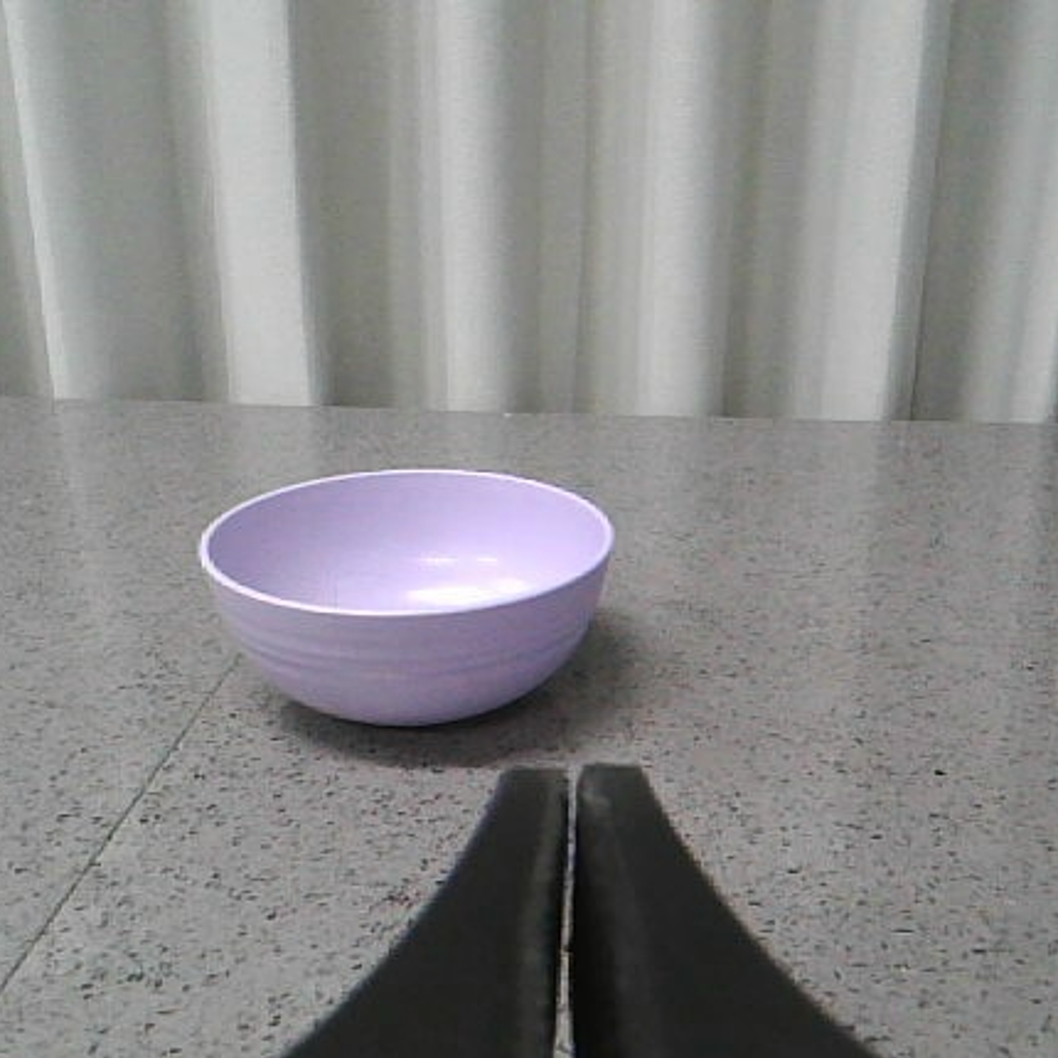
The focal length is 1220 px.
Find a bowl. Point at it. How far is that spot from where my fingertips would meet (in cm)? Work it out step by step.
Where the fingertips would meet: pixel (575, 856), depth: about 12.0 cm
Bowl: pixel (458, 628), depth: about 34.2 cm
Ahead = object depth - fingertip depth = 34.2 - 12.0 = 22.2 cm
Right of the fingertips: about -3.3 cm
Down from the fingertips: about -0.8 cm
Straight-line distance = sqrt(ahead^2 + right^2 + down^2) = sqrt(22.2^2 + (-3.3)^2 + (-0.8)^2) = 22.5 cm
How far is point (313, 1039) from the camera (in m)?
0.072
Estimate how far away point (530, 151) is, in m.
0.735
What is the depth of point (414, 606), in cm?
44.6
